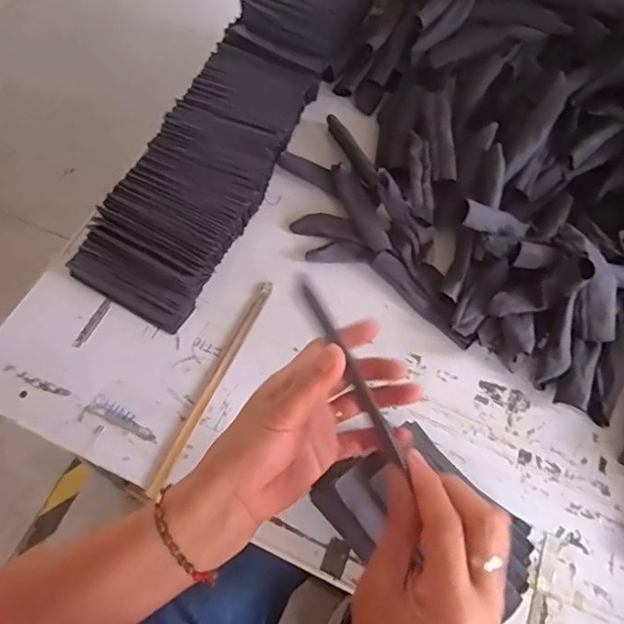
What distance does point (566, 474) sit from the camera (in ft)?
1.883

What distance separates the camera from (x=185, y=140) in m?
0.671

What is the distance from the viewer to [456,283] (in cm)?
63.0

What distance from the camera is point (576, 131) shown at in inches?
26.96

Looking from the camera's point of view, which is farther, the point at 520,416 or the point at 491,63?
the point at 491,63

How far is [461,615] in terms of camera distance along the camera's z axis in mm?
266

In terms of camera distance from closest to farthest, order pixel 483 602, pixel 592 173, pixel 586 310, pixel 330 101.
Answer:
pixel 483 602, pixel 586 310, pixel 592 173, pixel 330 101

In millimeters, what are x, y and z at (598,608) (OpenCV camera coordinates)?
(273, 283, 519)

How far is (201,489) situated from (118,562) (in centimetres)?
7.0

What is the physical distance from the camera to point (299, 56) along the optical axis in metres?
0.760

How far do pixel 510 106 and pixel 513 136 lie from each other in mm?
64

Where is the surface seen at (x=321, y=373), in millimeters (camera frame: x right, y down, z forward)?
(5, 37, 315)

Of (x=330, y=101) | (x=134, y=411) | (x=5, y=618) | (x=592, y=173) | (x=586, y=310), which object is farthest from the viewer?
(x=330, y=101)

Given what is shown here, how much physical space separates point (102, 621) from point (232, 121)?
586mm

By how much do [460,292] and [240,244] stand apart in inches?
11.02

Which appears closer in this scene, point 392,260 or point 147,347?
point 147,347

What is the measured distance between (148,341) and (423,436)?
1.043 ft

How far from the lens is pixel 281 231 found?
0.680 meters

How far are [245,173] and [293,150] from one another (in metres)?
0.122

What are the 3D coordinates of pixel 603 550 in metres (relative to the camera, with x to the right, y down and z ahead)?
(0.291, 0.238, 0.542)

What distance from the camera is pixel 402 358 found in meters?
0.618

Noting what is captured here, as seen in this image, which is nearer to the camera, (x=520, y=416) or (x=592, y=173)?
(x=520, y=416)

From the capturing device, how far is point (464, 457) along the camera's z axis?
569 millimetres
